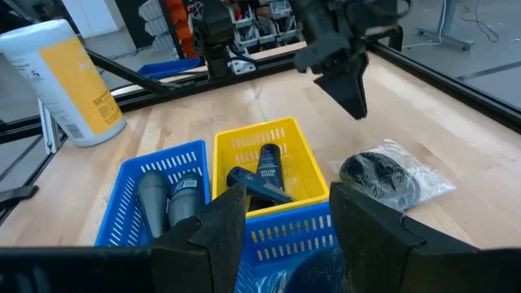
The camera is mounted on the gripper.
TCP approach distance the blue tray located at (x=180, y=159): 234 mm
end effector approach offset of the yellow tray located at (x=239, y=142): 249 mm
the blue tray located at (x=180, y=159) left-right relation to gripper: left
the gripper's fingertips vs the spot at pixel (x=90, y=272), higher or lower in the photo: higher
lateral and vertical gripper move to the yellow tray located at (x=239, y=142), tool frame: left by 42 mm and down by 64 mm
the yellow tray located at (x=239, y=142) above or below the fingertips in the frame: above
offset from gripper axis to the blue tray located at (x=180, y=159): left by 122 mm and down by 85 mm
